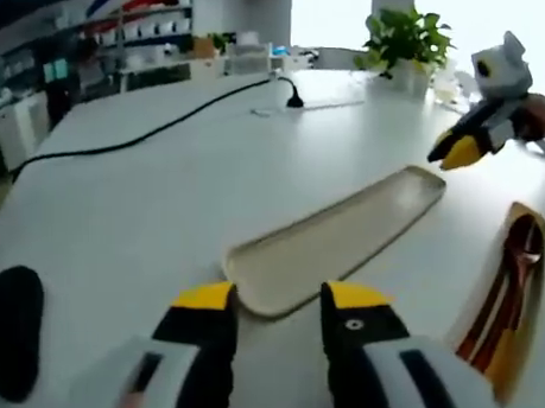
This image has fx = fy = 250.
From the viewpoint of this shot, is the spot at (447, 190) under 4 inches away? Answer in JSON.
Answer: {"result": false}
From the viewpoint of this shot, is the white table at (131, 202) under 5.4 inches away? Answer in JSON.
Answer: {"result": false}
From the viewpoint of this shot, is the empty cutlery case lid at (336, 240) under 10 inches away? Answer in JSON.
Answer: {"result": true}
From the viewpoint of this shot, is the spot at (281, 63) under 79 inches away? Answer in JSON.
Answer: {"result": false}
From the viewpoint of this shot, is the spot at (279, 155) under 20 inches away? Answer in JSON.
Answer: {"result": true}
From the viewpoint of this shot, is the spot at (291, 348) under 2 inches away? Answer in JSON.
Answer: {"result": false}
What's the z-distance of the spot at (405, 17) from the camera, in inches? Roughly is fine. Answer in JSON.
Answer: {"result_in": 25}
